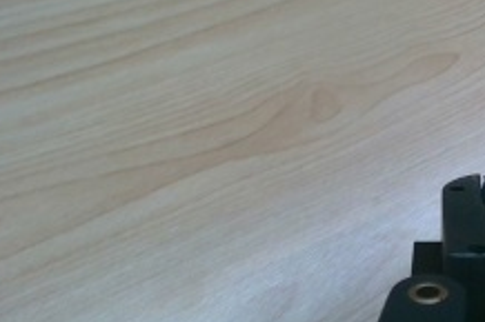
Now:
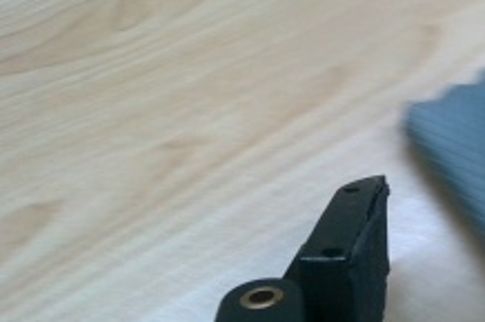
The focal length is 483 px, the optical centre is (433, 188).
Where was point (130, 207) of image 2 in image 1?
[360, 294]
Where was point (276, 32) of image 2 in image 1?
[455, 133]
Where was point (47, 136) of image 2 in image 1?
[277, 222]
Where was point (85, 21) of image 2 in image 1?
[288, 110]
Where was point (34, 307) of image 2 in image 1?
out of view
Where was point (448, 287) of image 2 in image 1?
out of view
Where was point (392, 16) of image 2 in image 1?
out of view
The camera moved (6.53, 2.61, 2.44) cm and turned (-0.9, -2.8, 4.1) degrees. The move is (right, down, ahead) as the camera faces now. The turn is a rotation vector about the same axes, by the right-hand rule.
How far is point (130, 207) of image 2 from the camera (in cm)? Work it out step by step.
Match in image 1: (360, 294)
Lens distortion: small
Without the rotation = (360, 294) rotated by (0.9, 2.8, -4.1) degrees = (392, 290)
Disparity in x = 392 - 130 = 262 px
Pixels from centre = 392 - 433 = -41 px
Depth = (focal length * move right - pixels from centre * move ahead) / disparity = (483 * 6.53 - (-41) * 2.44) / 262 = (3153.99 - (-100.04)) / 262 = 3254.03 / 262 = 12.4 cm
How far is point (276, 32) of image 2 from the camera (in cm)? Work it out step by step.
Match in image 1: (455, 133)
Lens distortion: small
Without the rotation = (455, 133) rotated by (0.9, 2.8, -4.1) degrees = (474, 123)
Disparity in x = 474 - 276 = 198 px
Pixels from centre = 474 - 433 = 41 px
Depth = (focal length * move right - pixels from centre * move ahead) / disparity = (483 * 6.53 - 41 * 2.44) / 198 = (3153.99 - 100.04) / 198 = 3053.95 / 198 = 15.4 cm
